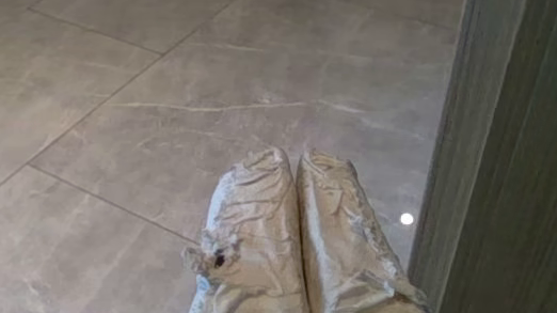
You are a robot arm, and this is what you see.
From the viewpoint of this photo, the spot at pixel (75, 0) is 1.67 meters away.
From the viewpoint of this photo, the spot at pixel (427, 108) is 1.36 meters away.
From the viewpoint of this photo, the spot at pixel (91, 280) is 1.00 meters away.
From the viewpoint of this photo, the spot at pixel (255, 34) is 1.55 meters away.
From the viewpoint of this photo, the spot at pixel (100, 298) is 0.98 meters away.
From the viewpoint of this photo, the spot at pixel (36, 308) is 0.96 meters away.
